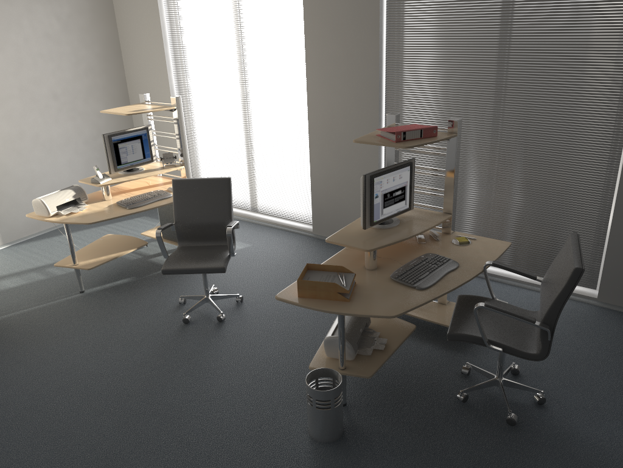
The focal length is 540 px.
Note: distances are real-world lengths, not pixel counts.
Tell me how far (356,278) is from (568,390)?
1529mm

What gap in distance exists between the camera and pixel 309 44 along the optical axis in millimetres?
5084

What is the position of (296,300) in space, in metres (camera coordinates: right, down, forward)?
(-0.09, 0.39, 3.16)

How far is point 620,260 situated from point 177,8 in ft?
16.6

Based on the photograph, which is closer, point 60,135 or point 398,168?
point 398,168

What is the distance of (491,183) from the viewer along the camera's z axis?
15.1 feet

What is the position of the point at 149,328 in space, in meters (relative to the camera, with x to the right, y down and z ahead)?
(-1.29, 0.75, 4.30)

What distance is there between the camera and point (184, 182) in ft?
14.5

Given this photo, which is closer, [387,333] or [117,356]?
[387,333]

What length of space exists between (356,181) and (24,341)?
320 cm

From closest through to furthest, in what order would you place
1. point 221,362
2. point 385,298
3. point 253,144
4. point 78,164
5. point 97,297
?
point 385,298 → point 221,362 → point 97,297 → point 253,144 → point 78,164

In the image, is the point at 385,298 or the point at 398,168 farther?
the point at 398,168

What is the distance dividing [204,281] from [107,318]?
0.87m

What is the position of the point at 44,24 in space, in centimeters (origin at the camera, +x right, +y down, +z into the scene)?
(-290, -227, 584)

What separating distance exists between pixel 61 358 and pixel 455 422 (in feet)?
9.22

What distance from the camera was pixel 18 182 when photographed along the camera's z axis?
595cm

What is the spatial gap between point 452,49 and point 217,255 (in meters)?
2.53

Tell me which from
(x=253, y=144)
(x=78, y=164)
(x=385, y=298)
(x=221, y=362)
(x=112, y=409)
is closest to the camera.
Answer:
(x=385, y=298)

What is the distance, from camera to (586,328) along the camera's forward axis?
4.05 meters

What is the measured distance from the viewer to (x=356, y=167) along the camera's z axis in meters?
5.25

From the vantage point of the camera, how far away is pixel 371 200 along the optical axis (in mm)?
3515

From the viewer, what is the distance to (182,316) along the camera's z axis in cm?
445

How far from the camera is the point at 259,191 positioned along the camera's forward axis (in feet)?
20.4
